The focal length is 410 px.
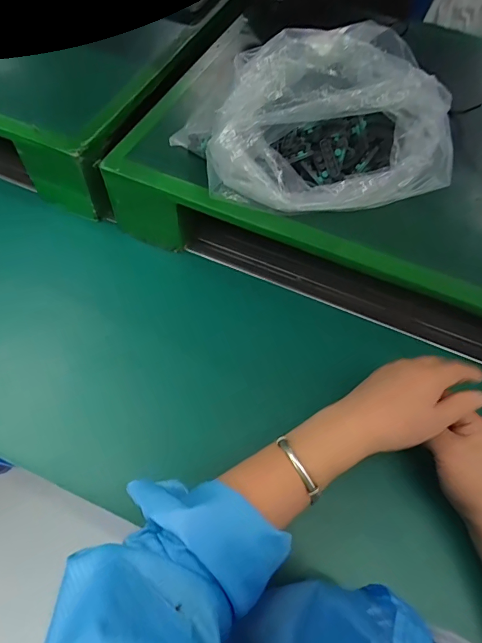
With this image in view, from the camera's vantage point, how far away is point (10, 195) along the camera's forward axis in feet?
1.800

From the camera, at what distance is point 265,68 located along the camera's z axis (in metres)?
0.344

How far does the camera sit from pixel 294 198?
41.4cm

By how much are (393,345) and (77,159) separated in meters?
0.415

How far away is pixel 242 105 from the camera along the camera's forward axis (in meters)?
0.348

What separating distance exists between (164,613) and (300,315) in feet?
1.115

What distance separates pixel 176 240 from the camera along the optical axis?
0.498m

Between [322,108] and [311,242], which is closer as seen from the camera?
[322,108]

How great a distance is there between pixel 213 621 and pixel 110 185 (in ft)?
1.380

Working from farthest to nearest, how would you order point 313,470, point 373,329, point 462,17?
point 462,17 → point 373,329 → point 313,470

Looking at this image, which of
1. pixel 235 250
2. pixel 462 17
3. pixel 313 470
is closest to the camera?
pixel 313 470

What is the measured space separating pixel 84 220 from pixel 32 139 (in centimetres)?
11.1

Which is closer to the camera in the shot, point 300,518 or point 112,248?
point 300,518

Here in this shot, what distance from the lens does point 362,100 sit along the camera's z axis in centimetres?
34.2

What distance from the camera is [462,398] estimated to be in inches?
13.19

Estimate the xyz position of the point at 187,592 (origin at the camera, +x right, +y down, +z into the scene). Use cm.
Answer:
(-3.5, 17.7, 26.7)

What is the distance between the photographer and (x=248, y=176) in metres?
0.386

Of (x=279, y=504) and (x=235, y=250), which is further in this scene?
(x=235, y=250)

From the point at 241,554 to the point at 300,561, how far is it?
0.542 ft

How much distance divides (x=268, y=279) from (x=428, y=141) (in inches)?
8.94

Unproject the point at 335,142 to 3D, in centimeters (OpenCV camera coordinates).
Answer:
(10.0, -18.9, 43.1)

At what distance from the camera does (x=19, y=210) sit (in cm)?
54.2

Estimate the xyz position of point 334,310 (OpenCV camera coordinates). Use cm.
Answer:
(11.3, -1.3, 49.5)
